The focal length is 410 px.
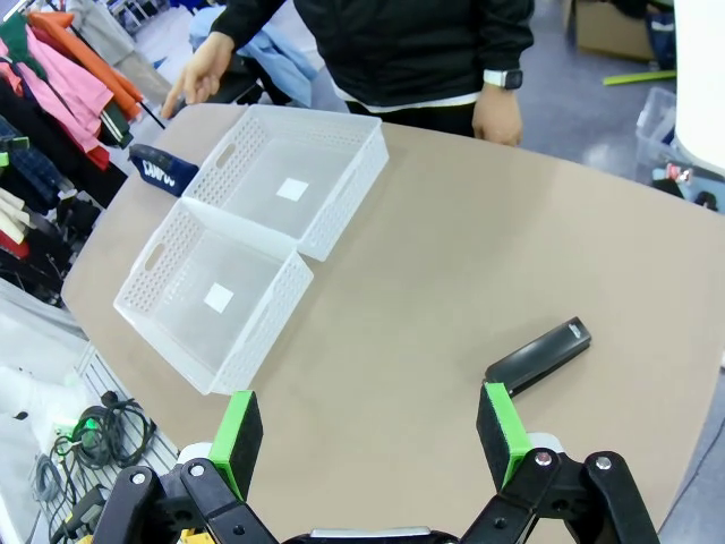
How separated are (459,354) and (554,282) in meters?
0.136

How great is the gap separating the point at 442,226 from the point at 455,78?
292 mm

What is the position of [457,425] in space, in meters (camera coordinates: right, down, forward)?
(0.098, 0.151, 0.406)

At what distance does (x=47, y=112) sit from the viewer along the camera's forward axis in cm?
128.6

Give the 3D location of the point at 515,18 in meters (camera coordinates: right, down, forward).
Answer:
(0.228, -0.392, 0.497)

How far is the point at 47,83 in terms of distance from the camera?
4.014ft

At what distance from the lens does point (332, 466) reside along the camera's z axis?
43.3 centimetres

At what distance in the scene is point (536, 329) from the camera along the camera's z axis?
417mm

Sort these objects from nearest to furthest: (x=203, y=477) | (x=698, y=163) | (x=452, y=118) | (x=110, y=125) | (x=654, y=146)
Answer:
(x=203, y=477) → (x=698, y=163) → (x=452, y=118) → (x=654, y=146) → (x=110, y=125)

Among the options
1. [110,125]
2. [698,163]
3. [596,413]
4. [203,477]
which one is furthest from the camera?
[110,125]

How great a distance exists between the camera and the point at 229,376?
18.61 inches

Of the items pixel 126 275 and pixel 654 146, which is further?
pixel 654 146

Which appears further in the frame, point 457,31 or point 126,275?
point 126,275

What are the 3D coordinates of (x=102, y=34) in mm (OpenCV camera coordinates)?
(-1961, -1855, 2236)

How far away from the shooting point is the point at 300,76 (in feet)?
6.646

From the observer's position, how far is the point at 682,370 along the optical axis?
33.4cm

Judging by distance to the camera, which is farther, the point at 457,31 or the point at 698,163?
the point at 457,31

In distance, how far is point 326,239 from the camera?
0.545 metres

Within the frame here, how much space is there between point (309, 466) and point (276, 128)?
0.560 metres

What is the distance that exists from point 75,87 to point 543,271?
6.254ft

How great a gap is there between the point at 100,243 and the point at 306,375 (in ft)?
2.222

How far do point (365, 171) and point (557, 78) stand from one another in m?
1.739

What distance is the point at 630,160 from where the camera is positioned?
140.4 cm
